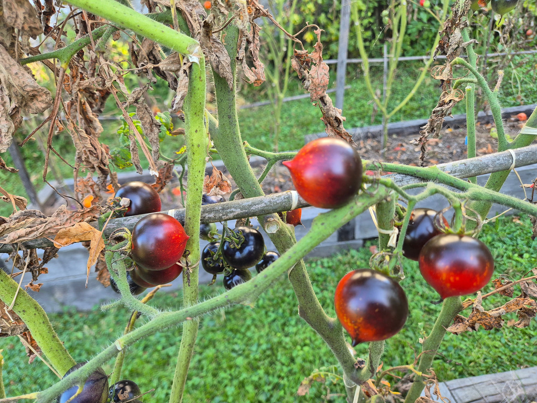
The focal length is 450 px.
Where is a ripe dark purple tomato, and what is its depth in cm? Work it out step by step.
Location: (370, 306)
Endpoints: (342, 277), (397, 332)
Size in the image = sqrt((397 - 342)**2 + (332 - 277)**2) = 78 px
Physical size ~ 4.5 cm
Distance from the camera = focal length * physical size / size in the image = 450 * 4.5 / 78 = 26.0 cm
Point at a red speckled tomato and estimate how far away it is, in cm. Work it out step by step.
Location: (326, 172)
Endpoints: (283, 164), (361, 177)
Size in the image = sqrt((361 - 283)**2 + (177 - 164)**2) = 79 px
Physical size ~ 4.4 cm
Distance from the camera = focal length * physical size / size in the image = 450 * 4.4 / 79 = 25.1 cm
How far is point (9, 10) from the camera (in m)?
0.312
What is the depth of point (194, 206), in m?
0.340
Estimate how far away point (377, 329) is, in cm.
26.0
